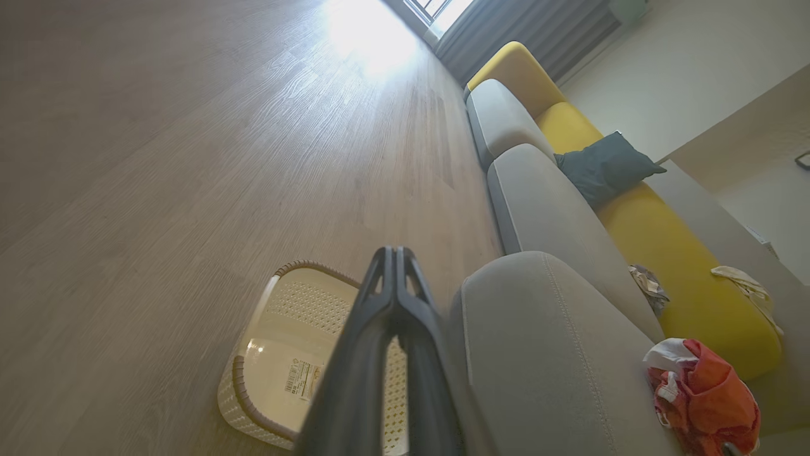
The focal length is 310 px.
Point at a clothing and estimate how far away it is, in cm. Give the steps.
Location: (706, 399)
Edge pixels: (665, 427), (736, 373)
Size in pixels = sqrt((736 - 665)^2 + (427 - 373)^2) = 89 px
True size ≈ 14.2 cm
Distance from the camera = focal length * true size / size in pixels = 310 * 14.2 / 89 = 49.5 cm
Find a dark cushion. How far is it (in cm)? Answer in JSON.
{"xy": [605, 168], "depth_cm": 164.4}
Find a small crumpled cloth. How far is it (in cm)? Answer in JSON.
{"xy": [647, 284], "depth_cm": 114.1}
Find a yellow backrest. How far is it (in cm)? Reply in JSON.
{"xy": [664, 253], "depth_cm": 130.8}
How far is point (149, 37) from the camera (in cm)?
68.7
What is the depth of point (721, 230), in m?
1.389
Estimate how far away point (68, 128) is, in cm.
47.0
